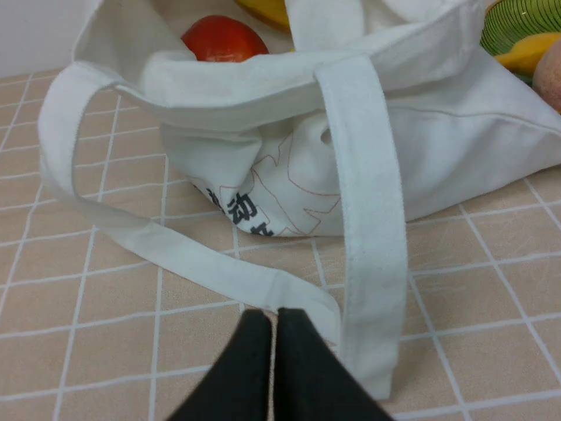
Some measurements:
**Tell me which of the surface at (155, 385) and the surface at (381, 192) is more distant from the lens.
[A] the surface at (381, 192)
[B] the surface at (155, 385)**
[B]

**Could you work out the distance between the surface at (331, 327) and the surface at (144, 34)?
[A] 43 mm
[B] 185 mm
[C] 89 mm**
[B]

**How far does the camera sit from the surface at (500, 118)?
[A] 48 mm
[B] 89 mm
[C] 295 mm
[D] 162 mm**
[C]

